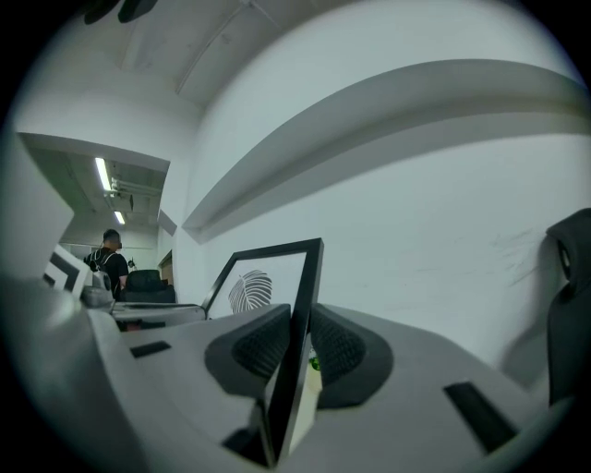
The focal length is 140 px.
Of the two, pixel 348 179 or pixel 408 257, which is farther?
pixel 348 179

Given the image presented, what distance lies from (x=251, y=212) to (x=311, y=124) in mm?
449

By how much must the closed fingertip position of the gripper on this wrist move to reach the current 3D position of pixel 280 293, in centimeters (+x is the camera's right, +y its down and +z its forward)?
(-1.2, 0.5, 2.4)

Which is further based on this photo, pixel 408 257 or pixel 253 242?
pixel 253 242

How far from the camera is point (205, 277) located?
0.937m

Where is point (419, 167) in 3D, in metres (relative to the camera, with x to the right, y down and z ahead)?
(0.314, -0.174, 0.274)

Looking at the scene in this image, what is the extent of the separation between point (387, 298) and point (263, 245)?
475 mm

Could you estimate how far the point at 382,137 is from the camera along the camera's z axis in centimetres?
32.6

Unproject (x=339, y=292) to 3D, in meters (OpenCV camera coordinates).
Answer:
(0.117, 0.169, 0.381)

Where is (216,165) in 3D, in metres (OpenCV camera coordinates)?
(-0.386, -0.321, 0.557)

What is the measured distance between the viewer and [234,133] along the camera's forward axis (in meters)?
0.494

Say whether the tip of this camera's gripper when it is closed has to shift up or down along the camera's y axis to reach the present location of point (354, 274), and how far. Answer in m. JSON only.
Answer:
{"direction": "down", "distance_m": 0.058}

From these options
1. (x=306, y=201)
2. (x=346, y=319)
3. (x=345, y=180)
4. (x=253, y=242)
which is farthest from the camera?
(x=253, y=242)

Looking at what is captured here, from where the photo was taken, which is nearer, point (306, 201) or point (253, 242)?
point (306, 201)

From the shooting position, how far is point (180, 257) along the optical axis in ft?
2.923

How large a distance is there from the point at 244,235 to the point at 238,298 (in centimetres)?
55.7

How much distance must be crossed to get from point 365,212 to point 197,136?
1637 mm

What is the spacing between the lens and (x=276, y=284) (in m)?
0.137

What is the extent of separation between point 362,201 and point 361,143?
189mm

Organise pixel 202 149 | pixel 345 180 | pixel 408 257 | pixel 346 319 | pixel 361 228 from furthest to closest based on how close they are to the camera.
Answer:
1. pixel 202 149
2. pixel 345 180
3. pixel 361 228
4. pixel 408 257
5. pixel 346 319

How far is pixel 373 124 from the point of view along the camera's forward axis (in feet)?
1.064

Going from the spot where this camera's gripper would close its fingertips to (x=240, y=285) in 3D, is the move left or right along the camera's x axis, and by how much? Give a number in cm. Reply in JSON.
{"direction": "left", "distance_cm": 6.2}

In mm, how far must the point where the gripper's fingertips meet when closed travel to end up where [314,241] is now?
69

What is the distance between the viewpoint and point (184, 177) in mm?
1003

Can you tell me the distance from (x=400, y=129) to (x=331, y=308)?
1.619ft

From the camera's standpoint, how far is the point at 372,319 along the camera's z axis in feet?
0.245

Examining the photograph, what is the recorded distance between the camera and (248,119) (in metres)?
0.437
